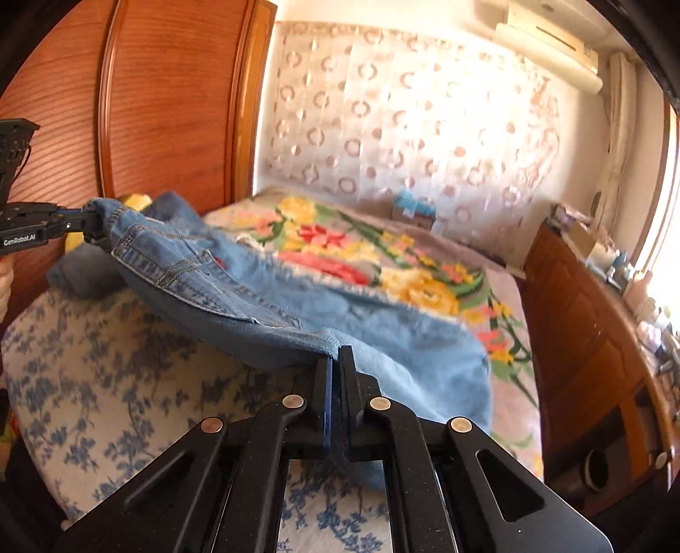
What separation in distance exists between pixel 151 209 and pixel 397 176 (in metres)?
1.783

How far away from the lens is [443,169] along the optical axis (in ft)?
5.504

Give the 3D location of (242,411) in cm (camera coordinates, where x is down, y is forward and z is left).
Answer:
(12.4, 21.8, 8.7)

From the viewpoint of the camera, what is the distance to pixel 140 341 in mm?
251

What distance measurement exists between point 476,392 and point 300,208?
1185 millimetres

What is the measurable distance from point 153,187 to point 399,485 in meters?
1.146

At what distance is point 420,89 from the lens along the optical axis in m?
1.410

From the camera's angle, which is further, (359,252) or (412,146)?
(412,146)

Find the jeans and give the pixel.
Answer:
(255, 297)

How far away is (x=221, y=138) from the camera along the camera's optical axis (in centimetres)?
106.8

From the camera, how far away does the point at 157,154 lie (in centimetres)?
77.0

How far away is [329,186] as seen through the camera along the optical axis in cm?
204.9

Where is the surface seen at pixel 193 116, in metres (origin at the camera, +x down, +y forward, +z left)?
(-0.711, 0.840, 0.598)

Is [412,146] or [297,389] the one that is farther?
[412,146]

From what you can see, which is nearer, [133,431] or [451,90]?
[133,431]

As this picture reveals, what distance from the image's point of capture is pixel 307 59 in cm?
151.2

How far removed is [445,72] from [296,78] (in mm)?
1160

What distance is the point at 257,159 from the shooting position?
7.029 ft
